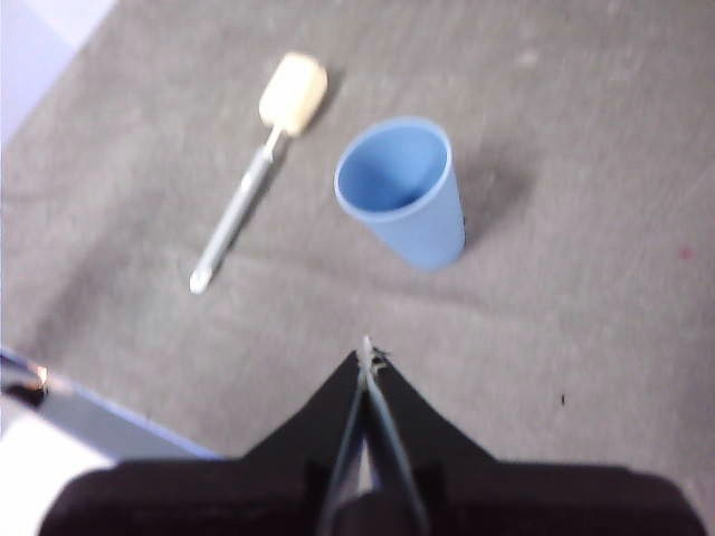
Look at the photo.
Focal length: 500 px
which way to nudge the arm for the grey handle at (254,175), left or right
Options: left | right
left
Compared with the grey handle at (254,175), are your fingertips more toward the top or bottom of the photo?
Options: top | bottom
bottom
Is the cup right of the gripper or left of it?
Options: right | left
right
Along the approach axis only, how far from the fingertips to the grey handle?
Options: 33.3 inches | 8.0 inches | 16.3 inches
16.3 inches
